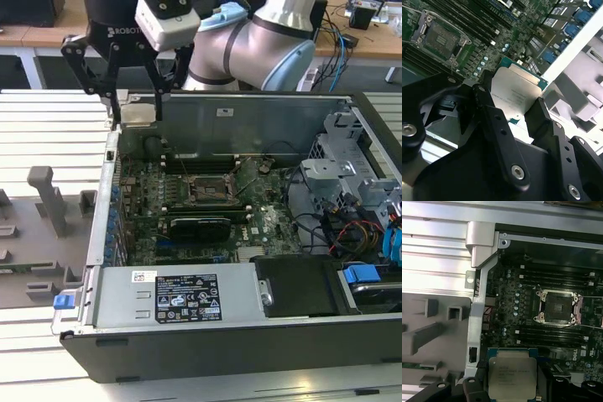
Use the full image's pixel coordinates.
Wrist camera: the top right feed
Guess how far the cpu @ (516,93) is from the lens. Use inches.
5.5 inches
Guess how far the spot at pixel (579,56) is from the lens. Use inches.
14.1 inches
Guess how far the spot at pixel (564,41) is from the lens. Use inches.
8.7 inches
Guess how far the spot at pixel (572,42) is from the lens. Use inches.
7.3 inches
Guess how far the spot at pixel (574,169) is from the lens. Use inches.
3.1 inches
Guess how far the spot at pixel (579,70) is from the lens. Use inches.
14.7 inches
